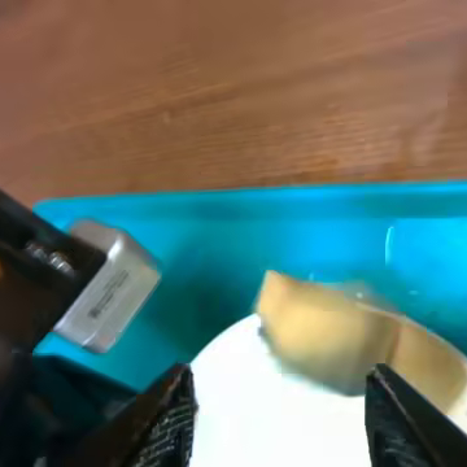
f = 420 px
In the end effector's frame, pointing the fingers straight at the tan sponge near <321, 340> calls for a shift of 1.8cm to the right and 4.5cm down.
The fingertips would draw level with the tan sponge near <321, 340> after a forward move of 7.2cm.
